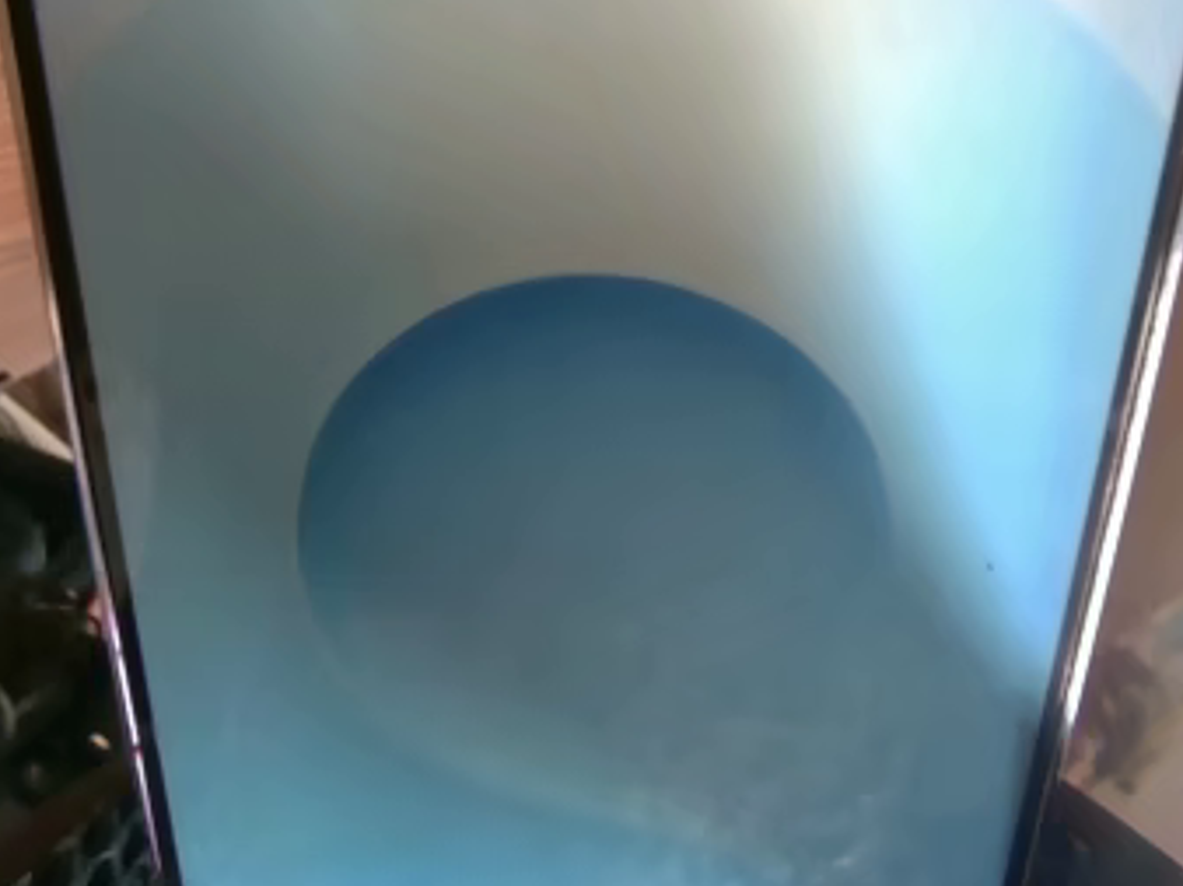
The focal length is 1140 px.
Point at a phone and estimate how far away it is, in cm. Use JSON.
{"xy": [610, 134], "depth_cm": 6.7}
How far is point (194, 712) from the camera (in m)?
0.082
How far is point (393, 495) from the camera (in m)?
0.076
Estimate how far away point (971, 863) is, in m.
0.087
